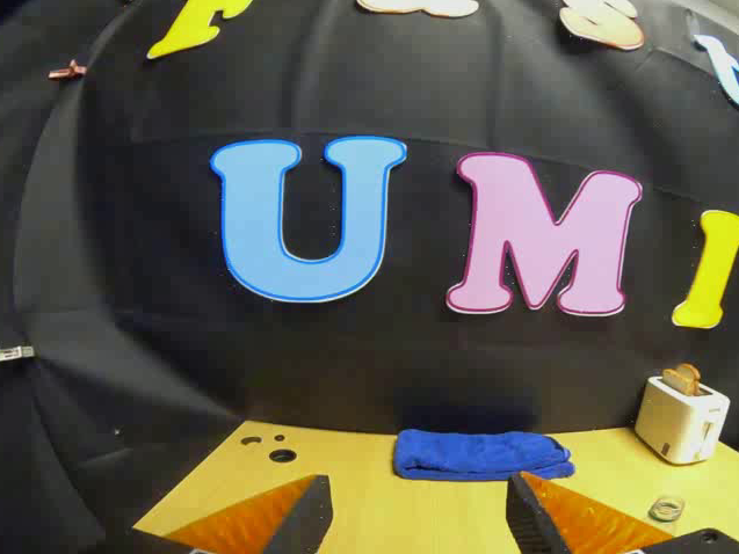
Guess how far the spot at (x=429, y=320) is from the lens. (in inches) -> About 26.0 inches from the camera.
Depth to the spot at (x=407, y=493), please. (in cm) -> 54.3 centimetres, roughly.
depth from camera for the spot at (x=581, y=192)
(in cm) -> Maybe 57.2 centimetres.
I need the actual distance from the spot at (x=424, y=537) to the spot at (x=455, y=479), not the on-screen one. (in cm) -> Estimated: 17.4 centimetres.
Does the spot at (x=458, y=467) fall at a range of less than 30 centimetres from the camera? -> no
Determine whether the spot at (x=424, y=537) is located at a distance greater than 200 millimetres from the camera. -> yes
